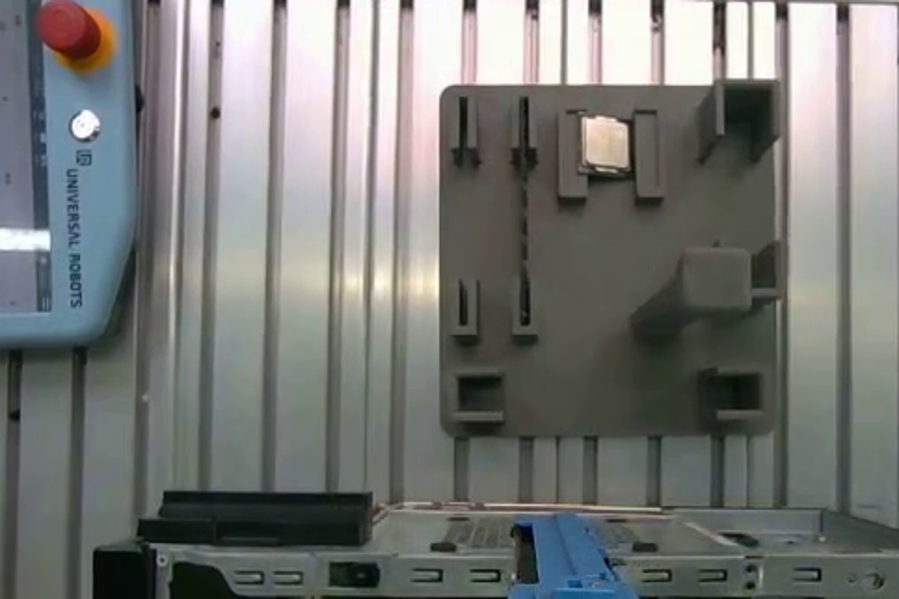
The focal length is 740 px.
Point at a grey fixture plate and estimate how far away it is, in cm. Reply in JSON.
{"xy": [602, 255], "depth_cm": 45.4}
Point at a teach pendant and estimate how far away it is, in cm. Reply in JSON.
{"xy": [28, 134], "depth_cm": 42.6}
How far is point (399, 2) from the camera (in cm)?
46.5
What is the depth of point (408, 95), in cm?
46.8
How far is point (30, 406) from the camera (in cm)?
45.5
